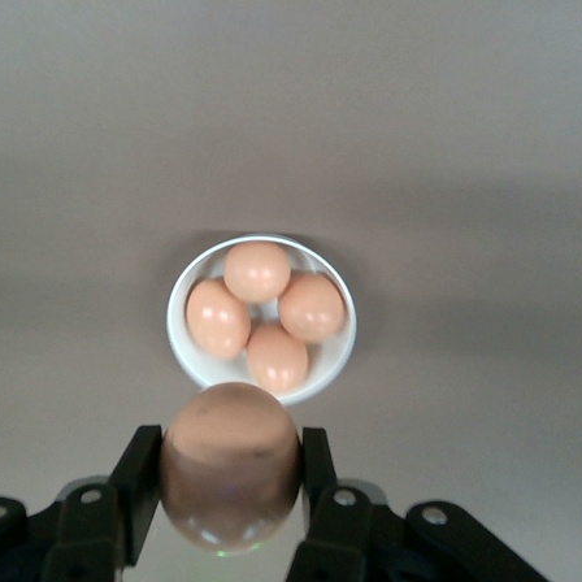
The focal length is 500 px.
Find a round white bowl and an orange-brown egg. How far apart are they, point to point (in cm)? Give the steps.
Round white bowl: at (207, 370), depth ≈ 34.5 cm
Orange-brown egg: at (218, 321), depth ≈ 32.8 cm
Difference across the image ≈ 3.7 cm
Depth difference = 34.5 - 32.8 = 1.7 cm
Distance = √(difference across the image² + depth difference²) = √(3.7² + 1.7²) = 4.1 cm
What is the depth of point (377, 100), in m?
0.31
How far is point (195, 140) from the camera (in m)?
0.33
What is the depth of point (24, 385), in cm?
39.9
